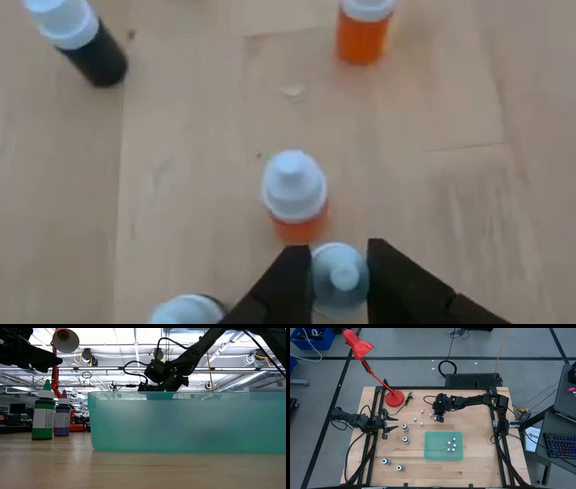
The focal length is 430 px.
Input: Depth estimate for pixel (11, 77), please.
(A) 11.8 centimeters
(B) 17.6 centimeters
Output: B
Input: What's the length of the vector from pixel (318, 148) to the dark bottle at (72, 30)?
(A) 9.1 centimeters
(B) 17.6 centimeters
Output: A
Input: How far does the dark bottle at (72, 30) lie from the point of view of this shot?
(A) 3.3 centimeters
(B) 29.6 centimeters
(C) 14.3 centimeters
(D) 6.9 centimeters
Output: C
